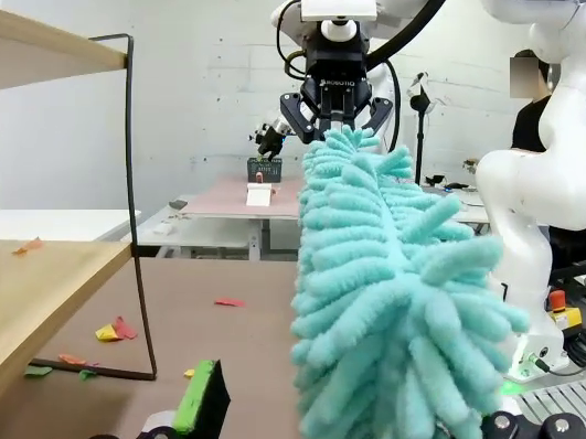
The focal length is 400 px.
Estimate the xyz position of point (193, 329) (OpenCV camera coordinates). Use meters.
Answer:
(-0.136, 0.149, 0.520)

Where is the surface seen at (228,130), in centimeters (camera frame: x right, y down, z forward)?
(-52.8, -73.6, 322.0)

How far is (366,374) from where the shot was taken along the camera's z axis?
4.18 inches

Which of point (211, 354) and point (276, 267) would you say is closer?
point (211, 354)

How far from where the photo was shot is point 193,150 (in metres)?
3.23

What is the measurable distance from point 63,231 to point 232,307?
2.280 feet

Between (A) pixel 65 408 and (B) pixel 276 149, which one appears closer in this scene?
(A) pixel 65 408

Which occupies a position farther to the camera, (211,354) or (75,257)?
(211,354)

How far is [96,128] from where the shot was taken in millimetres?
2384

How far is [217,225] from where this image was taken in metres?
1.98

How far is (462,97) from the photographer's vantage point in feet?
10.69

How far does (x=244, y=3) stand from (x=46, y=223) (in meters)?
2.65

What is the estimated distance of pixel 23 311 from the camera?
0.22m

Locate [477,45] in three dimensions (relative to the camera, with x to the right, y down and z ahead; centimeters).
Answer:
(166.7, -161.3, 315.0)

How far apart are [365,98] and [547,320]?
0.53 metres

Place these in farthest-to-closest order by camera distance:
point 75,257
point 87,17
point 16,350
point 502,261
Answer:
point 87,17 > point 502,261 > point 75,257 > point 16,350

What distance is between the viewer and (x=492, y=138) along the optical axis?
3363mm

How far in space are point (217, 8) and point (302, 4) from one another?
311.2 centimetres

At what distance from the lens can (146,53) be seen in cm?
301.7

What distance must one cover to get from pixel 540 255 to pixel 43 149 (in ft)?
7.10

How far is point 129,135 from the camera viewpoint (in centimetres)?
32.5

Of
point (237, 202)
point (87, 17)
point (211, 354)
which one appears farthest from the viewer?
point (87, 17)

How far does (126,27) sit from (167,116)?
0.84 m
